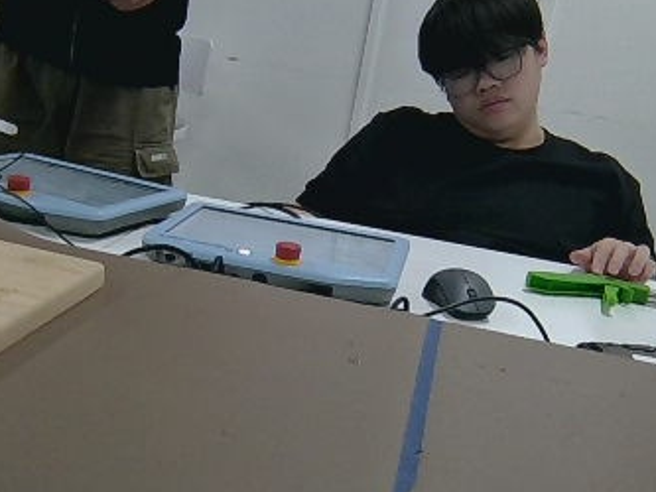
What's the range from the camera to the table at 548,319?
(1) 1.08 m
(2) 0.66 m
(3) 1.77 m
(1) 1.08 m
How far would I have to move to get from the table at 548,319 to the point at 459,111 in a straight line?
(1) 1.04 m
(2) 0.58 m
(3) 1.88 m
(2) 0.58 m
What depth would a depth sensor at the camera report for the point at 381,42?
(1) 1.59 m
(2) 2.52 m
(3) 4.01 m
(2) 2.52 m
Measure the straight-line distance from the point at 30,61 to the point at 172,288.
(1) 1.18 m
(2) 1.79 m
(1) 1.18 m
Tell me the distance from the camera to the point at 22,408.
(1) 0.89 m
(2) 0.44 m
(2) 0.44 m
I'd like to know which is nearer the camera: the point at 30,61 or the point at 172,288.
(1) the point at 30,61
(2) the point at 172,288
(2) the point at 172,288
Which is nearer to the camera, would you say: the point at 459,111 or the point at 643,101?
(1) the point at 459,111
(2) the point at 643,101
(1) the point at 459,111
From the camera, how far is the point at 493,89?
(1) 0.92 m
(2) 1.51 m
(2) 1.51 m
